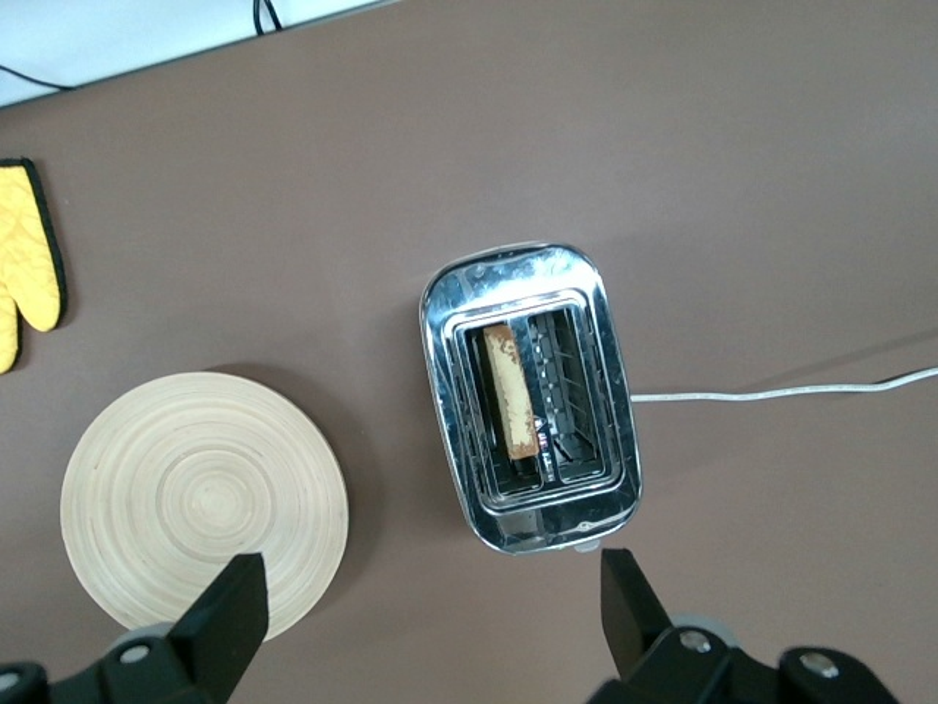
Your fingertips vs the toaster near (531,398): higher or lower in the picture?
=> lower
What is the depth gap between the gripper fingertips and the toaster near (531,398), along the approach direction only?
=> 12.6 in
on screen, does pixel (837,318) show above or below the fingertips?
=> above
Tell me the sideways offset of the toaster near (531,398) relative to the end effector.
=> right by 2.5 in
